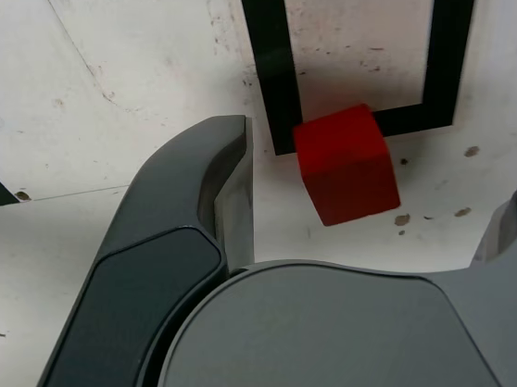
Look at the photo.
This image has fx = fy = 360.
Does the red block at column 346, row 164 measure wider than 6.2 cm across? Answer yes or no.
No.
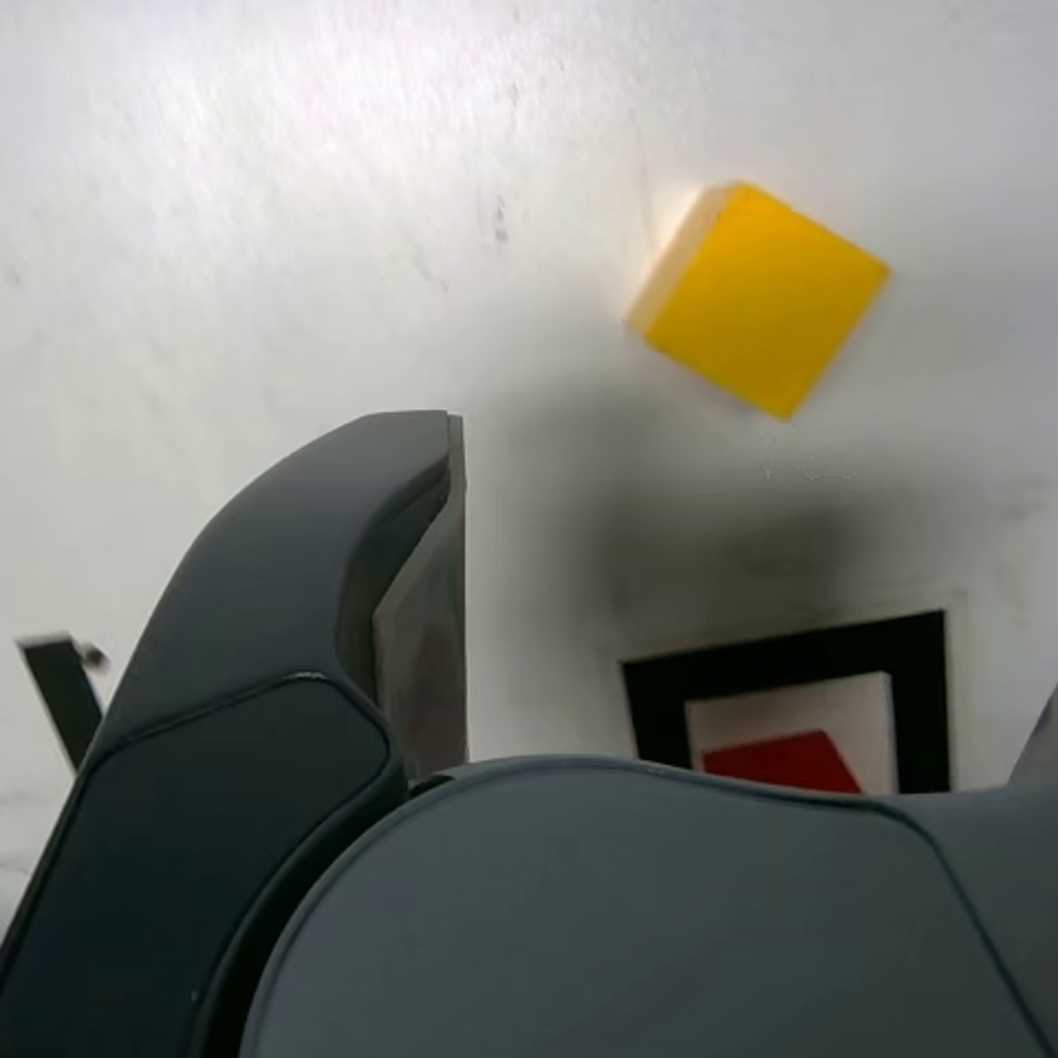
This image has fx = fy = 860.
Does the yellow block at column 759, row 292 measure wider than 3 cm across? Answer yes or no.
Yes.
